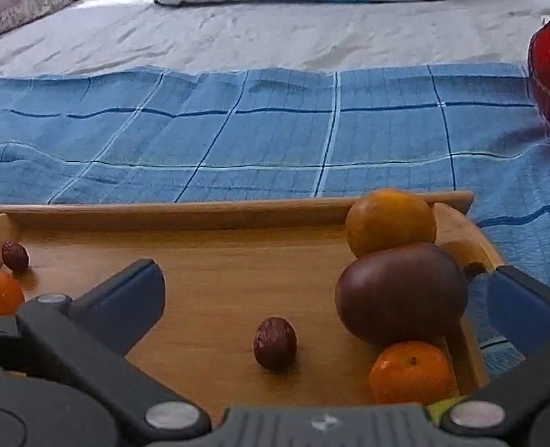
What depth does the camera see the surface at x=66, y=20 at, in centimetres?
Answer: The camera is 115.8 cm from the surface at x=66, y=20.
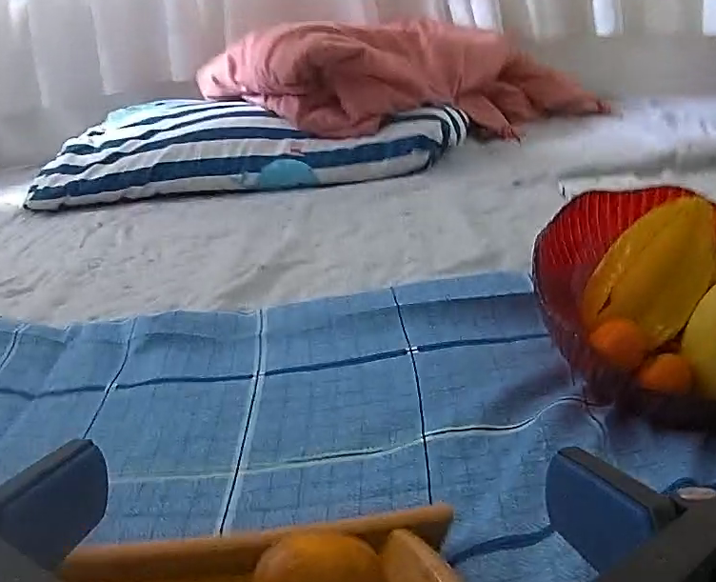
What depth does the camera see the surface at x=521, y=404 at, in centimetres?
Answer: The camera is 42.9 cm from the surface at x=521, y=404.
